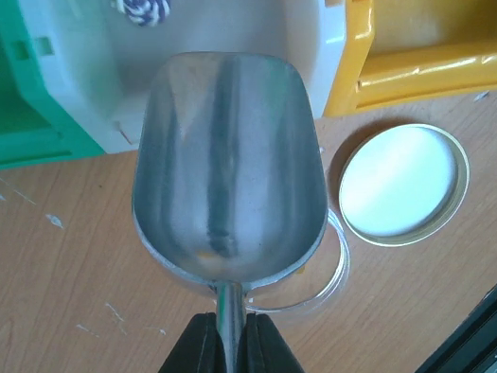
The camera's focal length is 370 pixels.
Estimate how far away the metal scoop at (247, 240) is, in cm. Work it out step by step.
Physical size ≈ 5.1 cm
Edges: (138, 231), (316, 246)
Size in pixels = √((316 − 138)² + (246 − 231)²) = 179 px
Depth = focal length × physical size / size in pixels = 370 × 5.1 / 179 = 10.5 cm
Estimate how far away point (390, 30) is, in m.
0.213
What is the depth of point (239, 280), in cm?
9.7
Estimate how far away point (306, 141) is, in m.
0.124
